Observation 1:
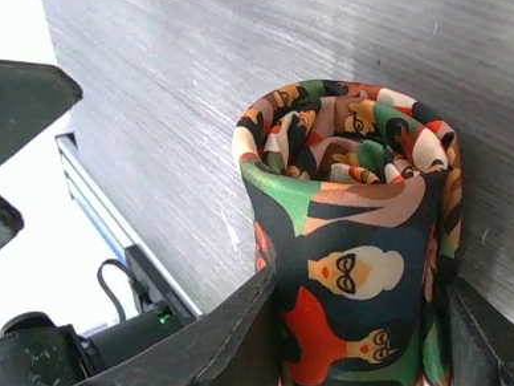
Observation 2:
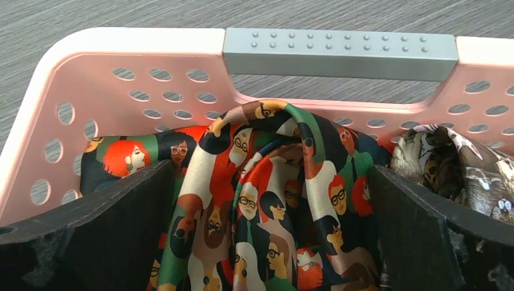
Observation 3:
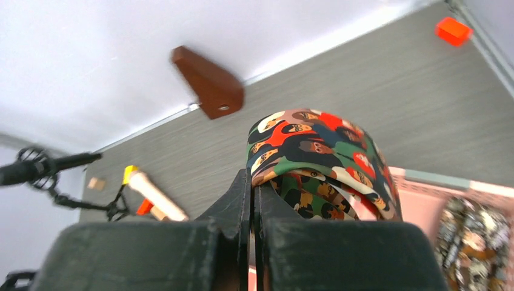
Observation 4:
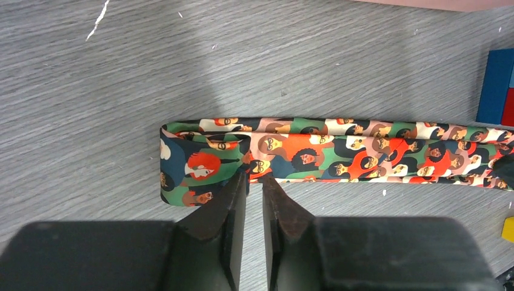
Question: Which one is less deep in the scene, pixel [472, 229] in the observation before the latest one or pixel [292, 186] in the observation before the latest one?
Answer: Pixel [292, 186] in the observation before the latest one

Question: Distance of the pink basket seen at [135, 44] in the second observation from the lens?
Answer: Approximately 0.123 meters

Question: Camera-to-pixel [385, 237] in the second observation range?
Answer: Approximately 0.127 meters

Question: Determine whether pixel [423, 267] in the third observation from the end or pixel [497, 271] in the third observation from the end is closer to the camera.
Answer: Pixel [497, 271] in the third observation from the end

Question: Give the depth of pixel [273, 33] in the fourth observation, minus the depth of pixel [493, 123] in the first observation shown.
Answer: 0.027 meters

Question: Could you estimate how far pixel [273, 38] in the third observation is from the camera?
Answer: Approximately 0.604 meters

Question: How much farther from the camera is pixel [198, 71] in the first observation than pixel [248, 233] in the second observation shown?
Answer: 0.160 meters

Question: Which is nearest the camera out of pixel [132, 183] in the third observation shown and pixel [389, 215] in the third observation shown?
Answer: Pixel [389, 215] in the third observation shown

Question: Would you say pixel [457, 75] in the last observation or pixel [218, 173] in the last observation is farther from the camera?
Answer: Pixel [457, 75] in the last observation

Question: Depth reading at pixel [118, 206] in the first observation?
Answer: Approximately 0.538 meters

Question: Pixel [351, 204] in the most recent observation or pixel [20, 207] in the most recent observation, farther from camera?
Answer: Pixel [351, 204] in the most recent observation

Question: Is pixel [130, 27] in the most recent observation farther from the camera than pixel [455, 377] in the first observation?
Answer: Yes

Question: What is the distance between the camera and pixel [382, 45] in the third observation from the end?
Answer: Approximately 0.113 meters

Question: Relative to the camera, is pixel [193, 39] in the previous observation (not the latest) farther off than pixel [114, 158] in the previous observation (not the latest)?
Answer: No

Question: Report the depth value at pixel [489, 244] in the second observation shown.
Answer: Approximately 0.066 meters

